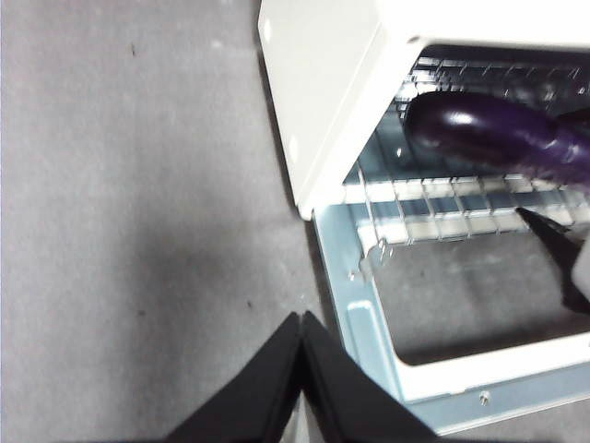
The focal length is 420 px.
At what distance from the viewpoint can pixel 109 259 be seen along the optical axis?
299 mm

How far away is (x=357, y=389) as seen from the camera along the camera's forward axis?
7.7cm

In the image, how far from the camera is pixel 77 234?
30.2cm

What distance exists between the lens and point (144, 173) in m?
0.335

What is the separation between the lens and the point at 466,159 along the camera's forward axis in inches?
10.42

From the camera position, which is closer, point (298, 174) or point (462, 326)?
point (298, 174)

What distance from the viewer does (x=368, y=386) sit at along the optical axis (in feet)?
0.257

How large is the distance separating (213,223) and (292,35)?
0.150 m

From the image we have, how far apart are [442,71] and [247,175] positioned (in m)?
0.212

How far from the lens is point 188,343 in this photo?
285 mm

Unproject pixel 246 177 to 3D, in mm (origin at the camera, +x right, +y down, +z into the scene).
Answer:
(-47, -38, 356)

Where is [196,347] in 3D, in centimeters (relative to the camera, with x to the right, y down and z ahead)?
(-7.1, 8.5, 28.5)

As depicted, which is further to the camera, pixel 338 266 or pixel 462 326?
pixel 462 326

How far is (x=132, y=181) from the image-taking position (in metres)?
0.330

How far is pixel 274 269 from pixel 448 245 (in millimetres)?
158

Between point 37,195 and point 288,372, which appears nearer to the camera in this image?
point 288,372

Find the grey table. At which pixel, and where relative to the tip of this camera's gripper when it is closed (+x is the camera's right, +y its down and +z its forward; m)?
[139, 231], offset (-0.122, -0.023, 0.190)

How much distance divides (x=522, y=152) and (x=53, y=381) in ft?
1.036
